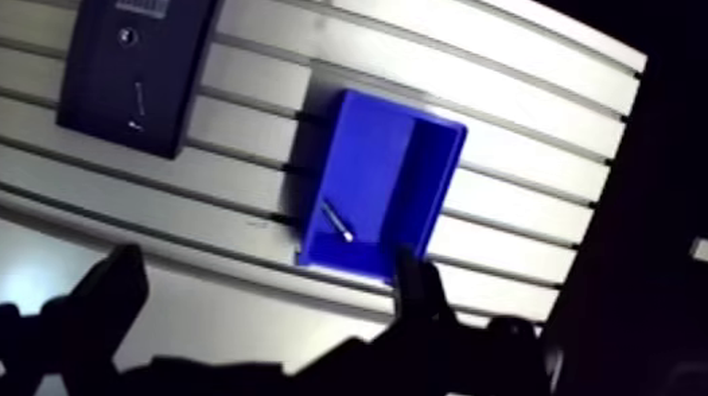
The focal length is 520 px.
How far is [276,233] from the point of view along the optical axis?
0.495 m

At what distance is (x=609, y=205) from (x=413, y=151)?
1.327 meters

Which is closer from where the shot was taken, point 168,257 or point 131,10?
point 131,10

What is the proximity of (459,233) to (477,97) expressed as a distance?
135mm

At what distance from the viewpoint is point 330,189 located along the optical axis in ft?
1.588

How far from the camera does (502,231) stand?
1.685 ft

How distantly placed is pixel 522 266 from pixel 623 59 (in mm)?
243

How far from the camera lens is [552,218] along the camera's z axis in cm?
51.1

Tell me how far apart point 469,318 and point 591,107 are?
25.9cm

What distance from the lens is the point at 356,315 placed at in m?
0.517

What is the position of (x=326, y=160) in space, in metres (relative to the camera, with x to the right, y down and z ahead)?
(-0.022, -0.029, 0.409)

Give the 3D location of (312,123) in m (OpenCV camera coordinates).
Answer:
(-0.037, -0.068, 0.468)

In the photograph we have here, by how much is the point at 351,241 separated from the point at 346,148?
9.0cm

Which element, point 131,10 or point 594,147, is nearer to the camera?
point 131,10

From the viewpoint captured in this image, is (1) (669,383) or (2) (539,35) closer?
(2) (539,35)

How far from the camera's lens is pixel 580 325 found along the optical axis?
1.671 metres

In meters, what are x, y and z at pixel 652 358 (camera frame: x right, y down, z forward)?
(1.213, 0.656, 1.773)

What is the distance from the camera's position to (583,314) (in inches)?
65.35

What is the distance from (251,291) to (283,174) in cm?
12.3

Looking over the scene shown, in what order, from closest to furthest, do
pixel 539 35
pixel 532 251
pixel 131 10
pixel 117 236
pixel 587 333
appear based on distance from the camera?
pixel 131 10
pixel 539 35
pixel 117 236
pixel 532 251
pixel 587 333

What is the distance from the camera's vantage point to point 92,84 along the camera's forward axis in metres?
0.430

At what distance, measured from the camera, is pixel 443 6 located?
44.0 cm

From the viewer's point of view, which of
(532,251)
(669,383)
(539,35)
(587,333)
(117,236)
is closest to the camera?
(539,35)
